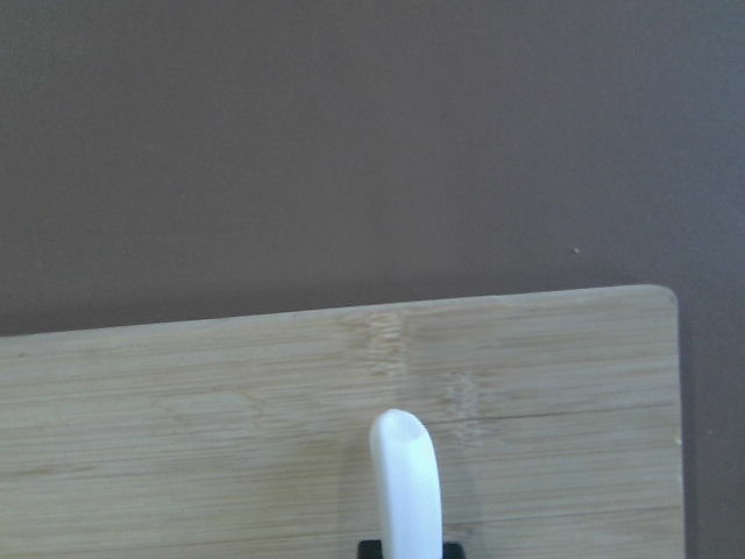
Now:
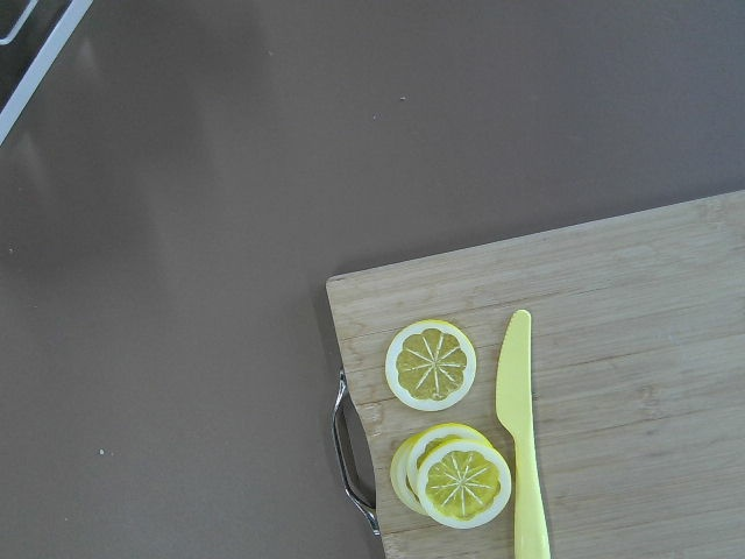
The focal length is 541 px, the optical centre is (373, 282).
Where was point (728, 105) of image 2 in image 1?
[456, 120]
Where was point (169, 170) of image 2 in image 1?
out of view
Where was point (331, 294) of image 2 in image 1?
out of view
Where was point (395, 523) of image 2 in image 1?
out of view
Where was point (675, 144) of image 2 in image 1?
[343, 188]
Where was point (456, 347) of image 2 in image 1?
out of view
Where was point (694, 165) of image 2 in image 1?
[376, 235]
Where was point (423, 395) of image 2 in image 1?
out of view
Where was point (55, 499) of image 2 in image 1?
out of view
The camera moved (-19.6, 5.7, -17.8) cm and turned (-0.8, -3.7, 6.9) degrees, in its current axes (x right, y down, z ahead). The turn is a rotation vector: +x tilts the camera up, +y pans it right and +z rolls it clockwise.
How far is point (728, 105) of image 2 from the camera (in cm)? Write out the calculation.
Match in image 1: (456, 120)
Lens distortion: small
Corrected for the turn = (456, 120) rotated by (0.8, 3.7, -6.9) degrees = (472, 99)
Shift in x = 472 − 728 = -256 px
Pixels from centre = 472 − 373 = 99 px
Depth = (focal length × move right − pixels from centre × move ahead) ÷ shift = (541 × (-19.6) − 99 × (-17.8)) ÷ (-256) = (-10603.6 − (-1762.2)) ÷ (-256) = -8841.4 ÷ (-256) = 34.5 cm
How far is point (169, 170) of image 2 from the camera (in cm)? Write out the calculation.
Match in image 1: out of view, so can't triangulate
Estimated depth ≈ 36.4 cm
